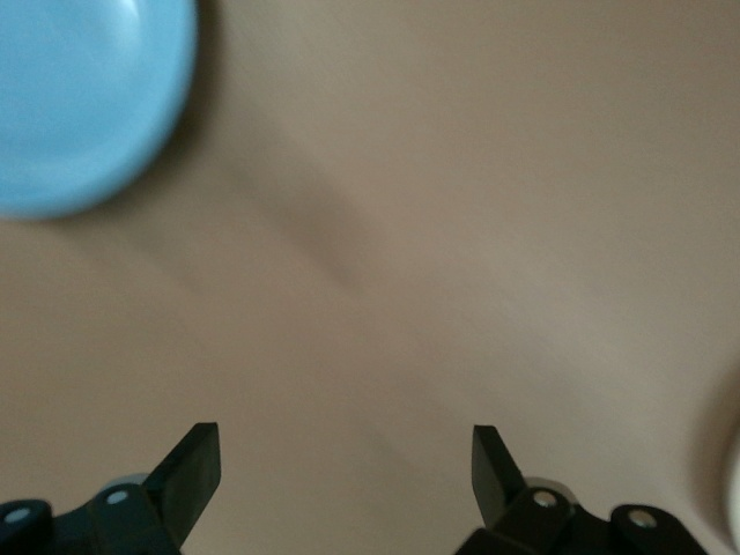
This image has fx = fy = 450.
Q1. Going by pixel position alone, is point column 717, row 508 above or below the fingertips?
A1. In the photo, point column 717, row 508 is below the fingertips.

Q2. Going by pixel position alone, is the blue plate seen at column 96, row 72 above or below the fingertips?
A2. In the image, the blue plate seen at column 96, row 72 is above the fingertips.

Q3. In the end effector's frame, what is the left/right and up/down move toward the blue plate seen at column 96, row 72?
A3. To center the blue plate seen at column 96, row 72 on the tool axis, the gripper moves 13.3 centimetres to the left and 16.4 centimetres up.

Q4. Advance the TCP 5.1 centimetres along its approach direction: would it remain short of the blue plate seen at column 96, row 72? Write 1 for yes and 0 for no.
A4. 1

